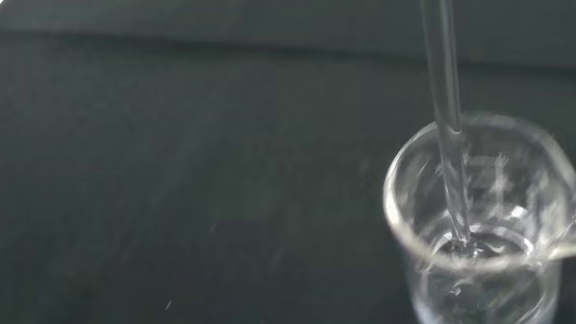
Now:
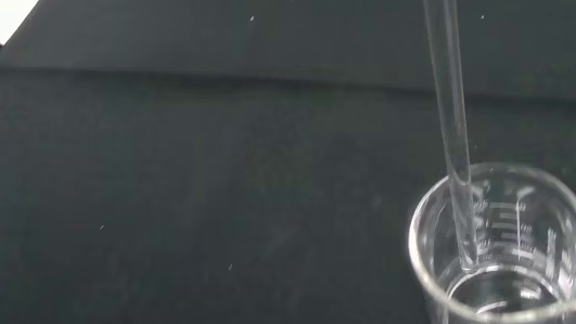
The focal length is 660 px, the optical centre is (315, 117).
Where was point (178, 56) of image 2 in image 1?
[169, 22]
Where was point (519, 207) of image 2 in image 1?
[500, 163]
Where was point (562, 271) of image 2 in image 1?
[543, 230]
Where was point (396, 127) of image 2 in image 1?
[385, 93]
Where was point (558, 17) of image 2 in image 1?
out of view
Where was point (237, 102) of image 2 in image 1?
[225, 67]
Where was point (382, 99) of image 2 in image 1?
[372, 66]
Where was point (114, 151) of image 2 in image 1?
[100, 112]
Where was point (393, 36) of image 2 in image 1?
[386, 5]
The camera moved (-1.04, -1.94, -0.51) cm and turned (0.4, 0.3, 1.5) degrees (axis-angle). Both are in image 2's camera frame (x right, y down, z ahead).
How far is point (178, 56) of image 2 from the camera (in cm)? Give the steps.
In image 1: (169, 22)
Lens distortion: small
Without the rotation = (169, 22) rotated by (-0.4, -0.3, -1.5) degrees = (163, 30)
Parallax in y = 30 − 56 = -26 px
Pixels from centre = 30 − 117 = -87 px
Depth = (focal length × move down − pixels from centre × move ahead) ÷ parallax = (660 × (-1.94) − (-87) × (-0.51)) ÷ (-26) = (-1280.4 − 44.37) ÷ (-26) = -1324.77 ÷ (-26) = 51.0 cm
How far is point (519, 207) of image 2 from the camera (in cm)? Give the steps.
In image 1: (500, 163)
Lens distortion: small
Without the rotation = (500, 163) rotated by (-0.4, -0.3, -1.5) degrees = (498, 163)
Parallax in y = 163 − 207 = -44 px
Pixels from centre = 163 − 117 = 46 px
Depth = (focal length × move down − pixels from centre × move ahead) ÷ parallax = (660 × (-1.94) − 46 × (-0.51)) ÷ (-44) = (-1280.4 − (-23.46)) ÷ (-44) = -1256.94 ÷ (-44) = 28.6 cm
